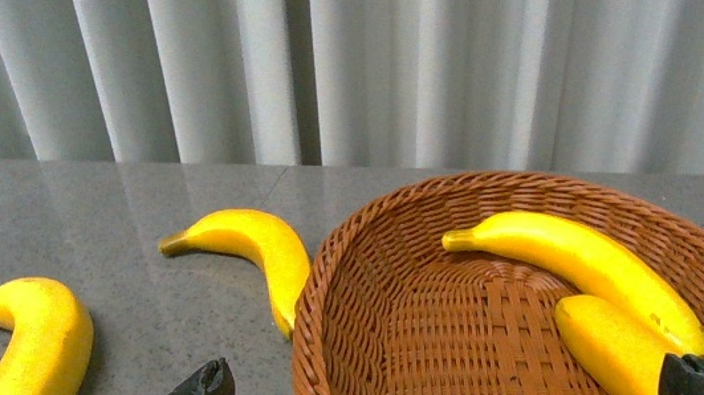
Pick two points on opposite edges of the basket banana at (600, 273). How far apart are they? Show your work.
Actual size: about 15.8 cm
Endpoints: (481, 222), (695, 315)
Size in the image = sqrt((695 - 481)^2 + (315 - 222)^2) = 233 px
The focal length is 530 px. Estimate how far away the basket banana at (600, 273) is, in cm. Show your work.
Distance = focal length * actual size / size in the image = 530 * 15.8 / 233 = 35.9 cm
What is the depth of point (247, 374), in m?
0.32
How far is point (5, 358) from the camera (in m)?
0.29
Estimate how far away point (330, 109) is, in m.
0.61
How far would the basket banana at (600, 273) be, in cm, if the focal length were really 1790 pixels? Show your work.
Distance = focal length * actual size / size in the image = 1790 * 15.8 / 233 = 121.4 cm
